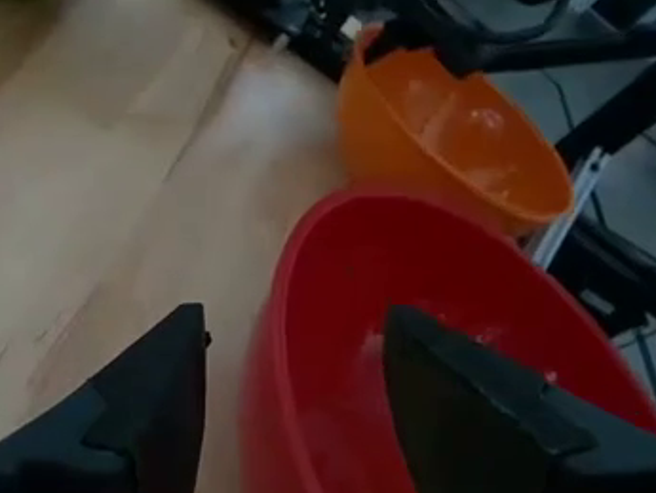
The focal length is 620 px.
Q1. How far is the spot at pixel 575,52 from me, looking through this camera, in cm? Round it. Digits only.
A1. 60

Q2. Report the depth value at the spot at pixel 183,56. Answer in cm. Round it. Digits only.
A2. 49

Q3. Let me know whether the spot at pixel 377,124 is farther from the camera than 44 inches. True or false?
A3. False

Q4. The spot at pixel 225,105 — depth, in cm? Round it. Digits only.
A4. 49

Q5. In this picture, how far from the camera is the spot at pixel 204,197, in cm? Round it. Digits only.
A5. 41

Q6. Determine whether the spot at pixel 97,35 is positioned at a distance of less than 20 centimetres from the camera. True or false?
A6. False

